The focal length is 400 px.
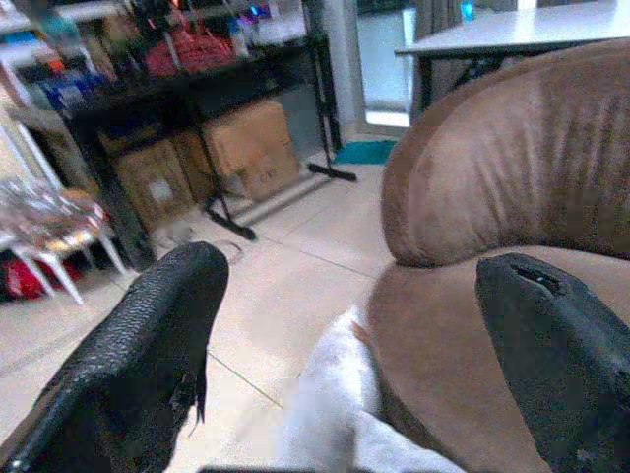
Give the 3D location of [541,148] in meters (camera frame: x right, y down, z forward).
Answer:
(0.429, -0.169, 0.764)

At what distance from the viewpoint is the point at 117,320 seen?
6.5cm

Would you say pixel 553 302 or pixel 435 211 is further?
pixel 435 211

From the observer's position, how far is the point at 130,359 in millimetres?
61

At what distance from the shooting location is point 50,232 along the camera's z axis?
1.461 metres

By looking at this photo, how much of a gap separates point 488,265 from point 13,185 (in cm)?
189.1

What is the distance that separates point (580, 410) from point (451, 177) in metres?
0.746

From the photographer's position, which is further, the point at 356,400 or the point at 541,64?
the point at 541,64

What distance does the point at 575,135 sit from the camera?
73.7cm

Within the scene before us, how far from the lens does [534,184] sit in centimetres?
78.3

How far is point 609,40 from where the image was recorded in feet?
2.516

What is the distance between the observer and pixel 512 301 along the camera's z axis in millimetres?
84

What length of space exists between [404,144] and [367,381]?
1.491ft

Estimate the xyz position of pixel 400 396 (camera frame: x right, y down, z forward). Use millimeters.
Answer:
(130, 256, 637)

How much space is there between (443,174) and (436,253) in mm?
160

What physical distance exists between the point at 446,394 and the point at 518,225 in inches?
16.43

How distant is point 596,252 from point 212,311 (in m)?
0.903

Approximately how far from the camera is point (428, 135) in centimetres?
77.6

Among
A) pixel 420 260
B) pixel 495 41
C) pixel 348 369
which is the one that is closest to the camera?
pixel 348 369

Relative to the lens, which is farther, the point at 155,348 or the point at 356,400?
the point at 356,400

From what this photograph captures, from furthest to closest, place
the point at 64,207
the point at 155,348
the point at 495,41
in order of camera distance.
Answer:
the point at 64,207
the point at 495,41
the point at 155,348

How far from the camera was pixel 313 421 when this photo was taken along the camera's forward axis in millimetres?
707

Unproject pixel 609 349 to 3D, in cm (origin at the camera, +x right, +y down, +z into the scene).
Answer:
(4.6, 1.8, 6.3)
